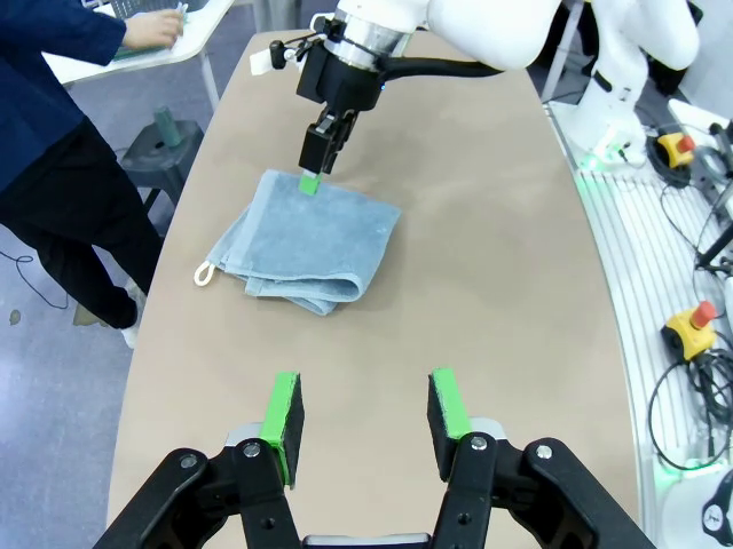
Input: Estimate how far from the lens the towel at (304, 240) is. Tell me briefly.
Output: Close to 52.4 cm.
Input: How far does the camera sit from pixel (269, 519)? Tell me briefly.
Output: Around 7.8 cm.
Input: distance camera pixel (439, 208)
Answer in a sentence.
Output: It's 55.6 cm away.
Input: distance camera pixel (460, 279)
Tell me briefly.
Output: About 50.1 cm.
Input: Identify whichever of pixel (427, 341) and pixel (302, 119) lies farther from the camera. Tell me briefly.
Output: Looks like pixel (302, 119).
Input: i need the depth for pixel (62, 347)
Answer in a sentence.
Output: It's about 135.5 cm away.
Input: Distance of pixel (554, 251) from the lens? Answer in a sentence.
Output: Its depth is about 52.5 cm.
